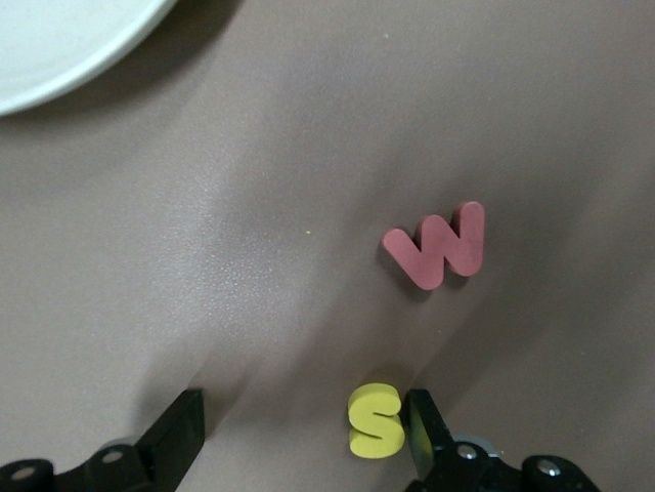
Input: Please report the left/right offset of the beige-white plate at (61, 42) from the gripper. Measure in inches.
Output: 2.8in to the left.
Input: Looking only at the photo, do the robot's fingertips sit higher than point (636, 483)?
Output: Yes.
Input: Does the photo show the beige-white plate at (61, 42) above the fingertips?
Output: Yes.
